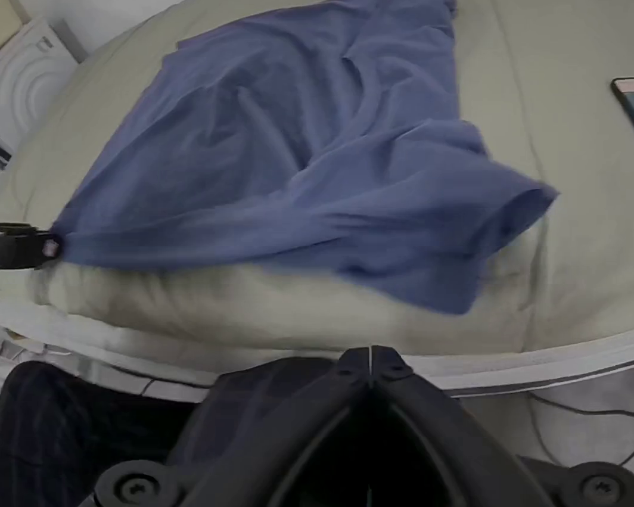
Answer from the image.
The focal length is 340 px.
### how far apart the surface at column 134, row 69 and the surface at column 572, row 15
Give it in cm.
Roughly 87.2 cm in a straight line.

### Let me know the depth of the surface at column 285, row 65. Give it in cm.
Approximately 37.5 cm.

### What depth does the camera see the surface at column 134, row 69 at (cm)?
It's roughly 66.2 cm from the lens.

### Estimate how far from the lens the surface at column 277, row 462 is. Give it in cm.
6.2 cm from the camera.

